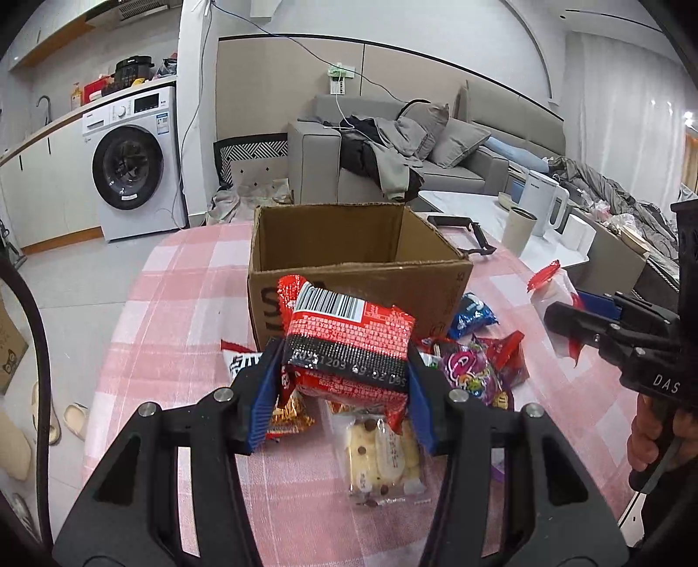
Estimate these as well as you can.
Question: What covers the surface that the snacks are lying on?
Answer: It is covered with a pink-and-white checked tablecloth.

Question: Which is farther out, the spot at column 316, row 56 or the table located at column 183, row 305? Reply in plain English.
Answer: Out of the spot at column 316, row 56 and the table located at column 183, row 305, the one further from the camera is the spot at column 316, row 56.

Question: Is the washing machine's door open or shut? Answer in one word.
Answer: Shut

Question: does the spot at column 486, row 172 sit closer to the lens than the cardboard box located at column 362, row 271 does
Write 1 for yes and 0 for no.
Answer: 0

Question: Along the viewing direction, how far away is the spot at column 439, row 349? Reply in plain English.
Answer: The spot at column 439, row 349 sits 0.3 meters from the camera.

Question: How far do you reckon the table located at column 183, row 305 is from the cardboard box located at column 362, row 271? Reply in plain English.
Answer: A string stretched from the table located at column 183, row 305 to the cardboard box located at column 362, row 271 would measure 0.3 meters.

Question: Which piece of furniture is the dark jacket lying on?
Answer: The grey sofa

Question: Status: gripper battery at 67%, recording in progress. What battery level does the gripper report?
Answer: 67%

